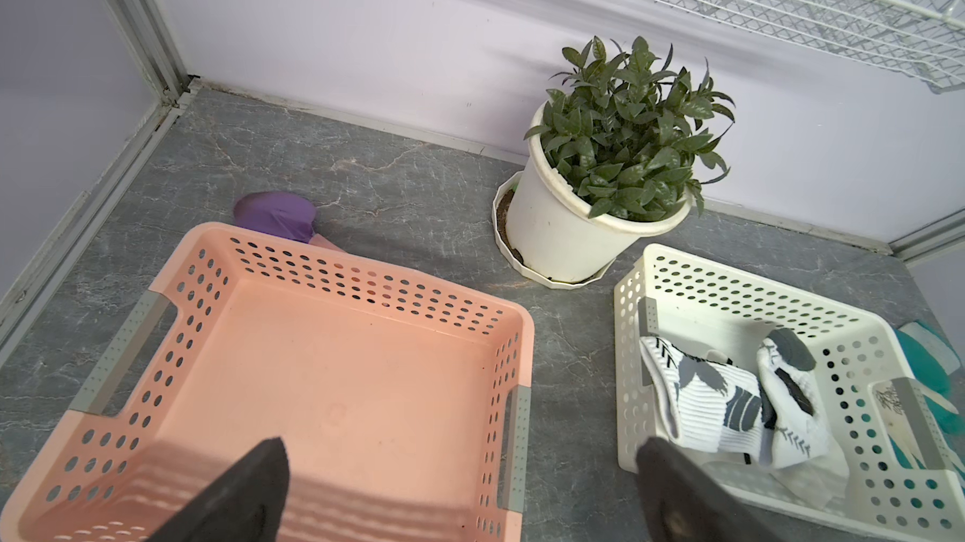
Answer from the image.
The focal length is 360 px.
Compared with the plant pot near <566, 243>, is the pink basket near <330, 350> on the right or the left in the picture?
left
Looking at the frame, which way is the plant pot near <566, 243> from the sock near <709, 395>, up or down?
up
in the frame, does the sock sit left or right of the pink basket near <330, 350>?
right
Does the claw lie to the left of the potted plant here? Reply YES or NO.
YES.
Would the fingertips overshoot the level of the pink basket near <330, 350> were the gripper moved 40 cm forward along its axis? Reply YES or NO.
YES.
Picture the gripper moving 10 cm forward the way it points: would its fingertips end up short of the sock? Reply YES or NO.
YES.
